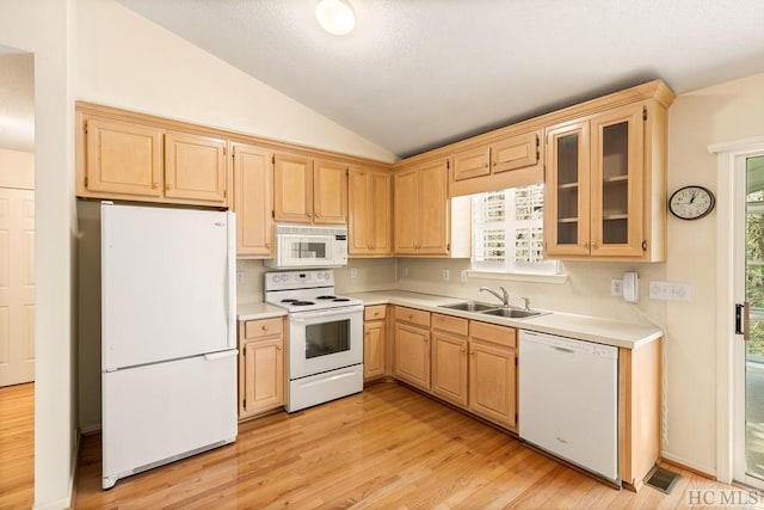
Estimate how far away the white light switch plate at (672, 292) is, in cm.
232.6
